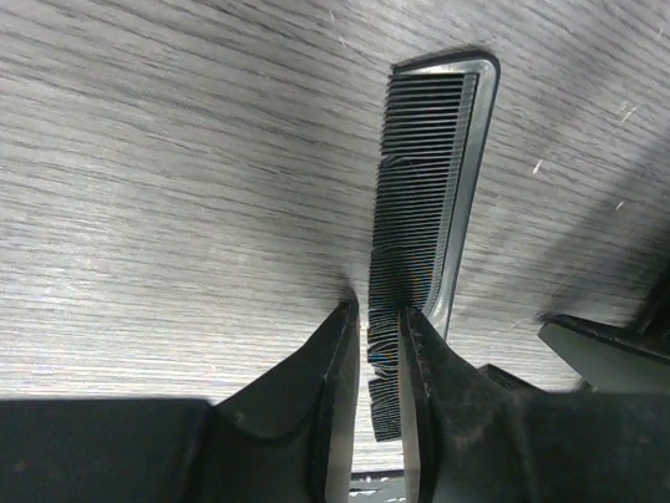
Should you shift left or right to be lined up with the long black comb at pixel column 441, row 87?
right

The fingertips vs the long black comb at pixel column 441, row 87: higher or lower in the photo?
lower

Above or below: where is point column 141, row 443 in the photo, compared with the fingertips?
below

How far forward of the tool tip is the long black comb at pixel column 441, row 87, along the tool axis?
about 7 mm

